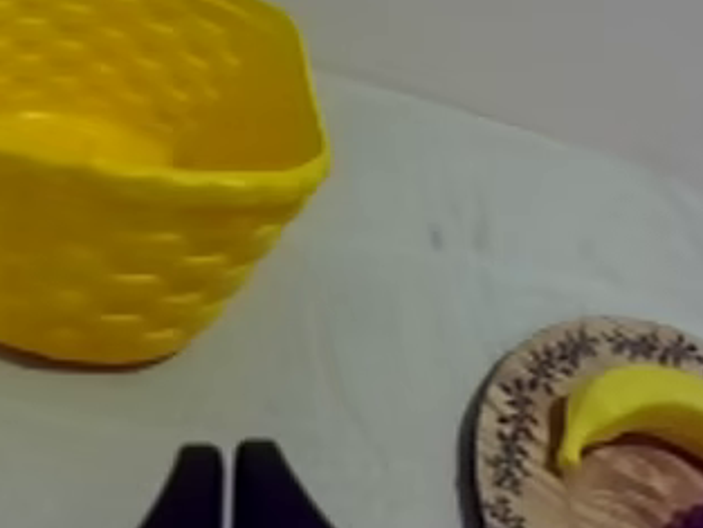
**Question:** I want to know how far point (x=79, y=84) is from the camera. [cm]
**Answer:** 50.3 centimeters

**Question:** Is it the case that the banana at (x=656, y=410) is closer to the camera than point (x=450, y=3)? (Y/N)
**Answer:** Y

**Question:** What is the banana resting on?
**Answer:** a round patterned plate

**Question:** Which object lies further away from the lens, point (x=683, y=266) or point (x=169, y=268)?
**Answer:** Point (x=683, y=266)

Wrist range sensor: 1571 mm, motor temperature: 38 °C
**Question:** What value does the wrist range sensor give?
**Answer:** The wrist range sensor reads 1571 mm.

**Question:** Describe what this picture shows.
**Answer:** A yellow basket and a round plate with a leafy border holding a banana sit on a pale surface, with dark gripper tips at the bottom edge.

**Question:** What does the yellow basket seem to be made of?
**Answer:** It seems to be made of plastic with a molded weave pattern.

